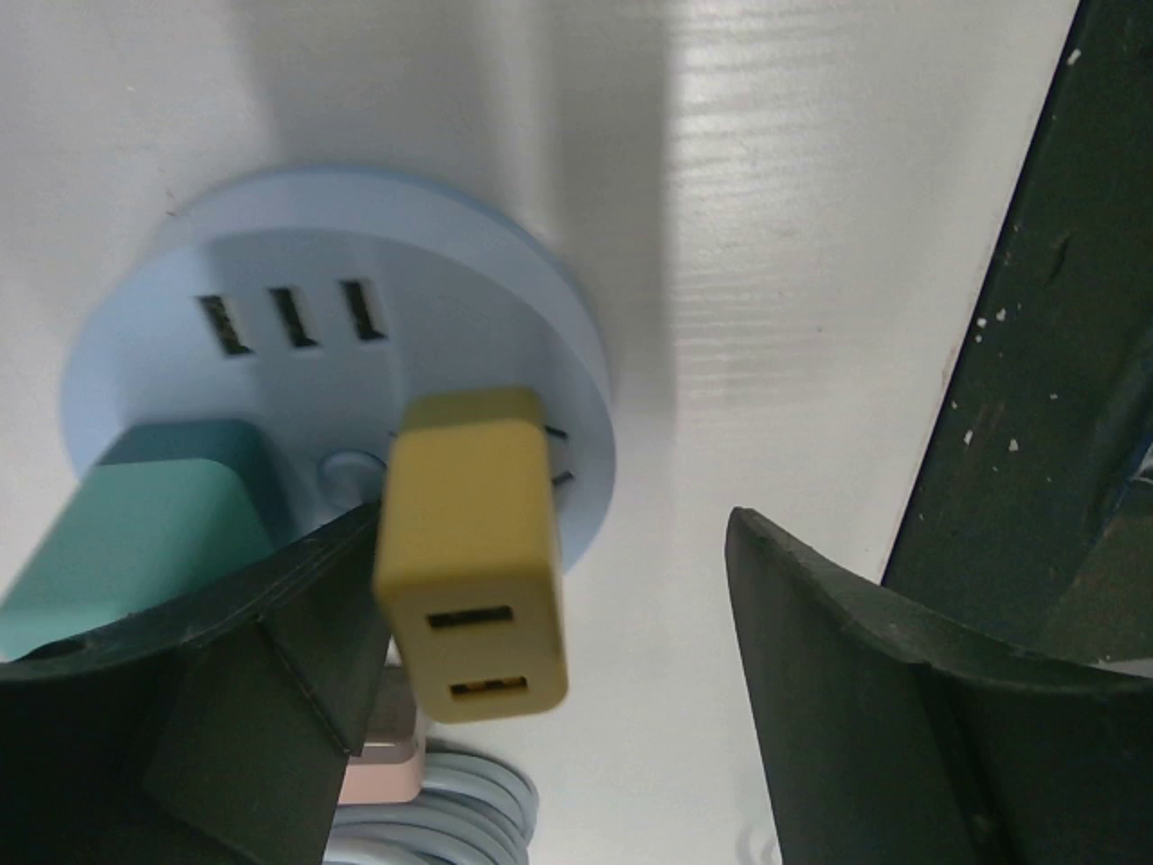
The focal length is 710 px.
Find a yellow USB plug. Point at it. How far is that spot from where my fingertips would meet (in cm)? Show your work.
Where the fingertips would meet: pixel (562, 516), depth ≈ 15.0 cm
Yellow USB plug: pixel (465, 557), depth ≈ 9.8 cm
Forward = object depth - fingertip depth = 9.8 - 15.0 = -5.2 cm
Right of the fingertips ≈ -1.2 cm
Down from the fingertips ≈ 0.0 cm
Straight-line distance = √(forward² + right² + down²) = √((-5.2)² + (-1.2)² + 0.0²) = 5.3 cm
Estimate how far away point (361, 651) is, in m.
0.122
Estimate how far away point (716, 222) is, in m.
0.145
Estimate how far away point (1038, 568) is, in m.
0.221
